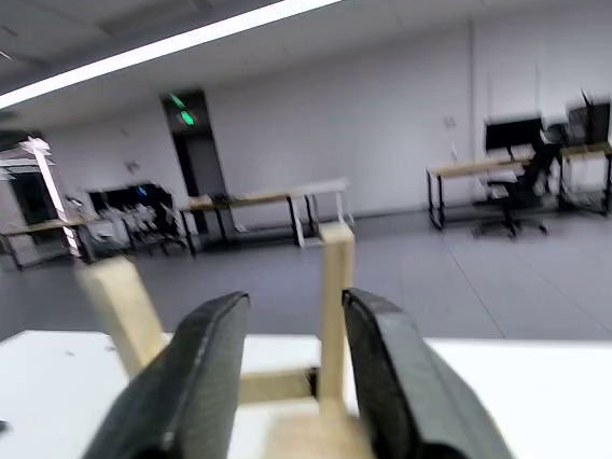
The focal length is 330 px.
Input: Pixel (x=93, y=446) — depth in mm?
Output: About 54 mm
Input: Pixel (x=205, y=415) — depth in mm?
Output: About 61 mm
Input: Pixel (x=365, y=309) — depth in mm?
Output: About 77 mm
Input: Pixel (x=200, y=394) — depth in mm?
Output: About 60 mm
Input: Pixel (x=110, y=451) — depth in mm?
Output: About 51 mm
